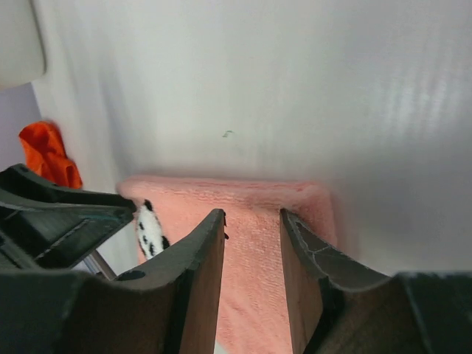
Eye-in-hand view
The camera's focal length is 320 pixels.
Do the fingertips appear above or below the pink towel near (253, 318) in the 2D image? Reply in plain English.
The fingertips appear above the pink towel near (253, 318) in the 2D image.

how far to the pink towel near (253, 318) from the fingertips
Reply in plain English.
From the fingertips, the distance to the pink towel comes to 80 millimeters.

